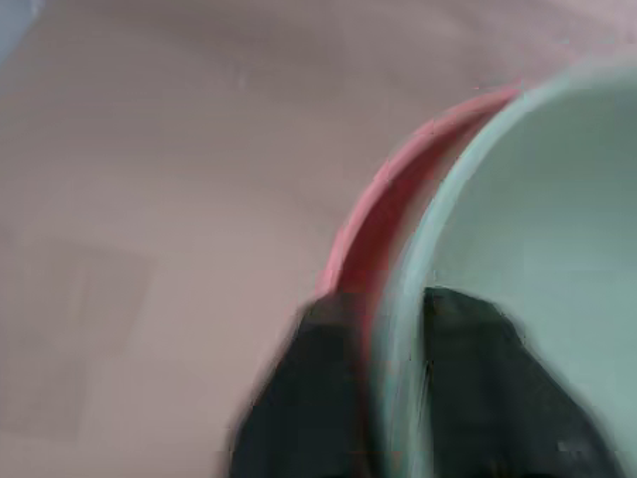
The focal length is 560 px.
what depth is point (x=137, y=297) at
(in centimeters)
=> The camera is 17.7 cm from point (x=137, y=297).
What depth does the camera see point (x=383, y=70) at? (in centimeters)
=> Point (x=383, y=70) sits about 26.7 cm away.
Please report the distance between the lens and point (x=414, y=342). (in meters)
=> Looks like 0.075 m.
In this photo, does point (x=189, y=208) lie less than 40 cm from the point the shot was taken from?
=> yes
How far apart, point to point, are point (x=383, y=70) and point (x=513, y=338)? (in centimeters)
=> Best guess: 21.7 cm.
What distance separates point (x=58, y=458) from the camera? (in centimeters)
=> Maybe 14.7 cm.
